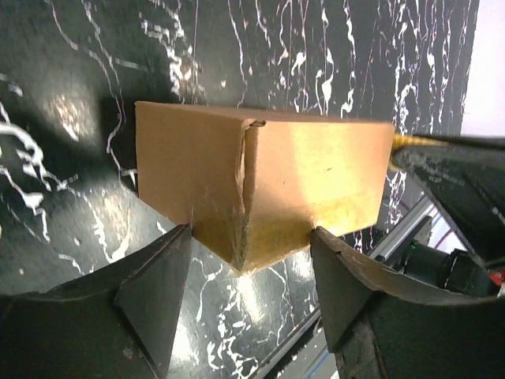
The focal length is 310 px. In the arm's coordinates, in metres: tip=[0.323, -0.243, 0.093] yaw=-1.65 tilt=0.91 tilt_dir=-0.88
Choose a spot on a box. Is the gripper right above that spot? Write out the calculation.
Box: at (255, 178)
Spot straight below the gripper: (249, 232)
Error right in the image ≈ -0.018 m
Error up in the image ≈ 0.034 m
Image right, in the arm's axes = (cos(yaw), sin(yaw)) = (cos(-1.65), sin(-1.65)) = (-0.079, -0.997)
Image up, in the arm's axes = (-sin(yaw), cos(yaw)) = (0.997, -0.079)
Move = error right * image right + error up * image up = -0.018 * (-0.079, -0.997) + 0.034 * (0.997, -0.079) = (0.035, 0.015) m
Goal = tip + move = (0.323, -0.243) + (0.035, 0.015) = (0.358, -0.228) m
Distance to move = sqrt(0.035^2 + 0.015^2) = 0.038 m
Lined up (within 0.02 m)? 0.038 >= 0.02, so no
